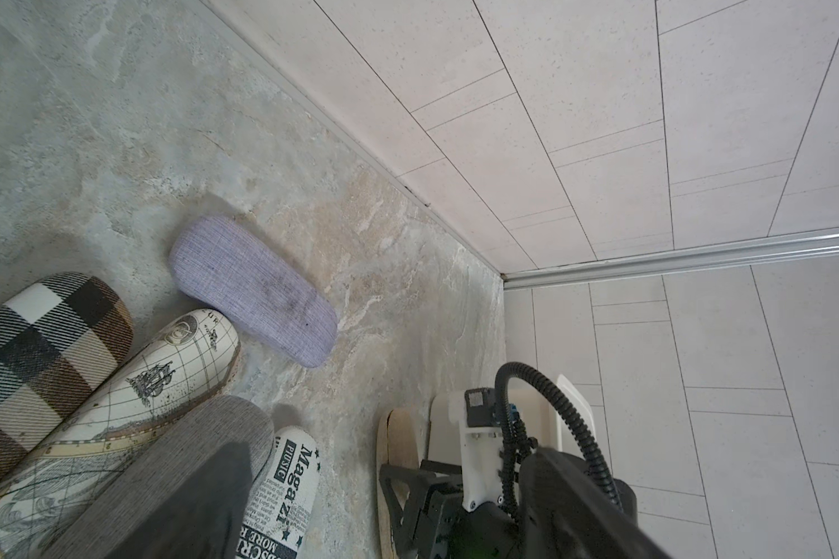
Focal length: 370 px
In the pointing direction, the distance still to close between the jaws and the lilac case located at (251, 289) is 17.2 cm.
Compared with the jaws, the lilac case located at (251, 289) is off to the left.
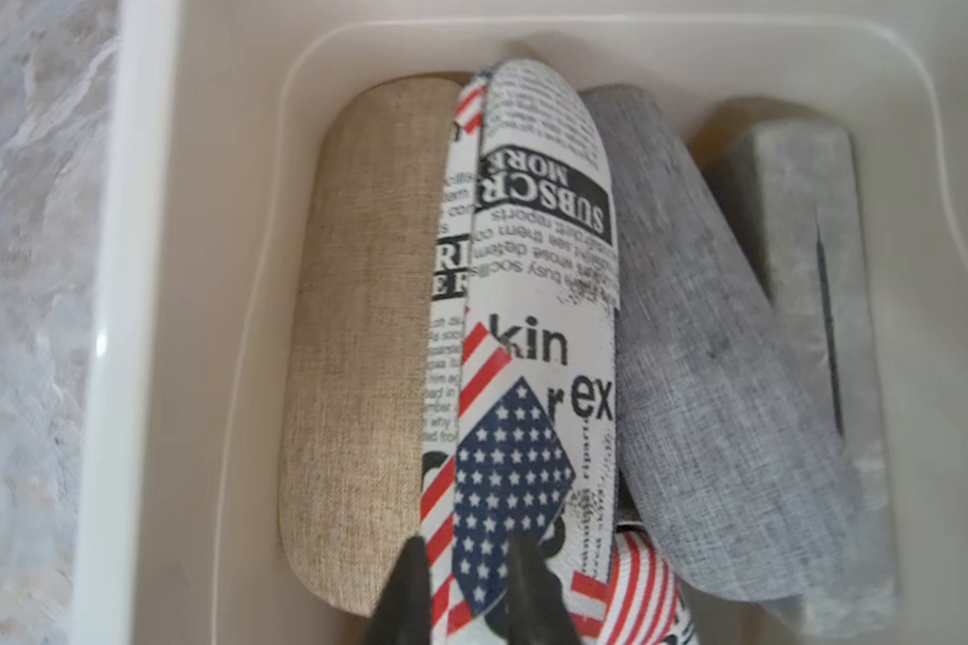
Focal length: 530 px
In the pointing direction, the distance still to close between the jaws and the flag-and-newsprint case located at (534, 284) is 4.7 cm.
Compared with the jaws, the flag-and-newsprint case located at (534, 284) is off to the right.
